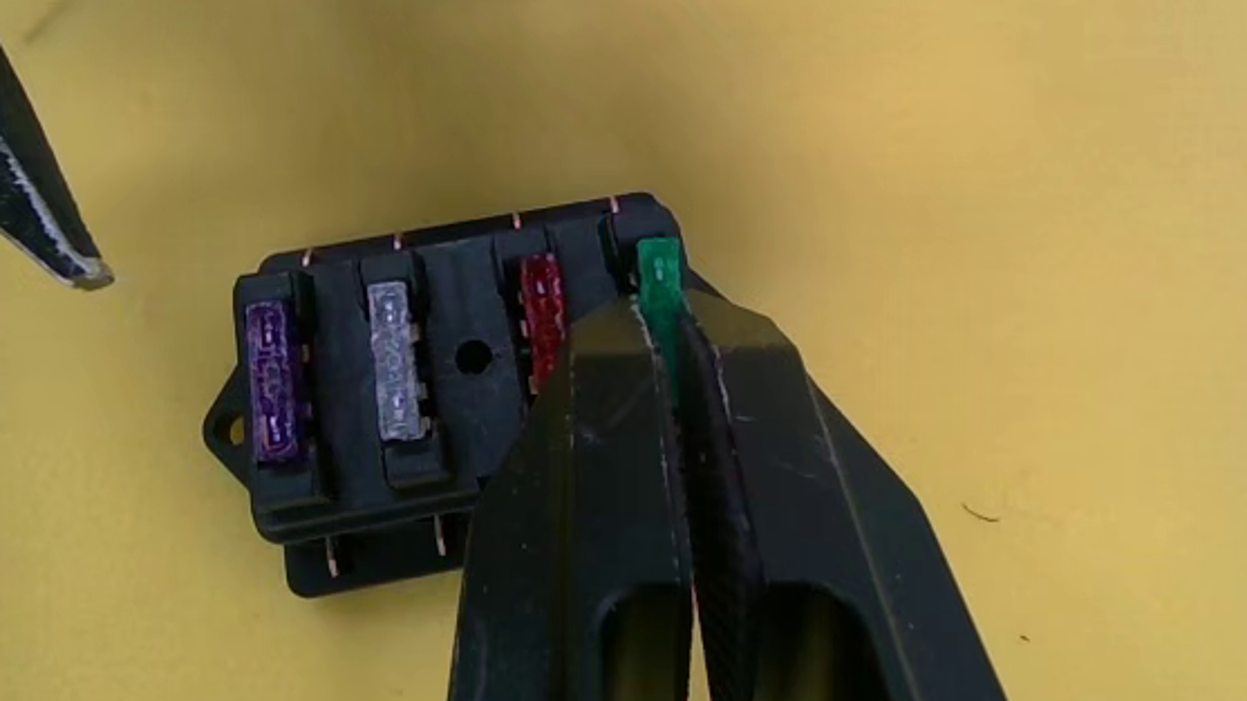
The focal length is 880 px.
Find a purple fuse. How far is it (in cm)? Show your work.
Location: (276, 366)
Edges: (270, 300), (281, 461)
Size in pixels = sqrt((281 - 270)**2 + (461 - 300)**2) = 161 px
True size ~ 2.1 cm
Distance = focal length * true size / size in pixels = 880 * 2.1 / 161 = 11.5 cm
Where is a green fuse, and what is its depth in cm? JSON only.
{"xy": [659, 256], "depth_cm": 11.1}
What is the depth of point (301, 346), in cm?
11.9
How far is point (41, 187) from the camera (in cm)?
8.3
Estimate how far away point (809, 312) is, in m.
0.14
